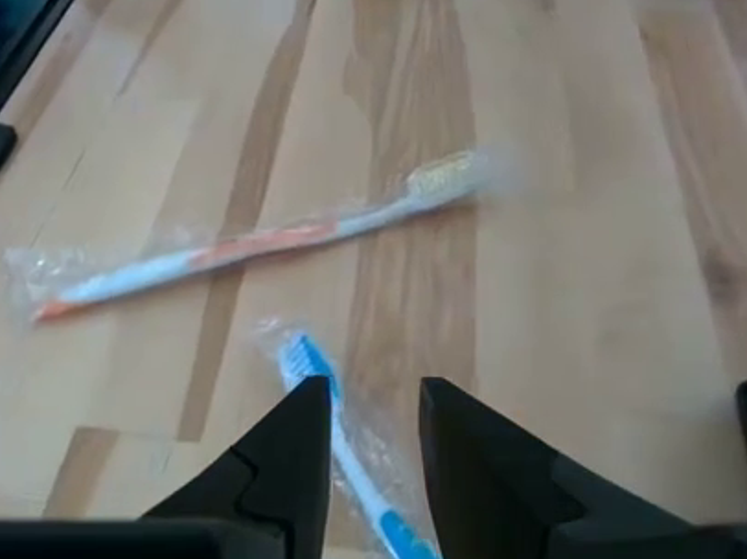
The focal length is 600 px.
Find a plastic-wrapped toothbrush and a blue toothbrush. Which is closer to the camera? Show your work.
Plastic-wrapped toothbrush: at (451, 177), depth ≈ 25.4 cm
Blue toothbrush: at (304, 361), depth ≈ 20.9 cm
Depths: 20.9 < 25.4
Answer: blue toothbrush
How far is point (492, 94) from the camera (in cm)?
29.3
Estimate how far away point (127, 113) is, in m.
0.292
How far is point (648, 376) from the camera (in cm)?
20.9
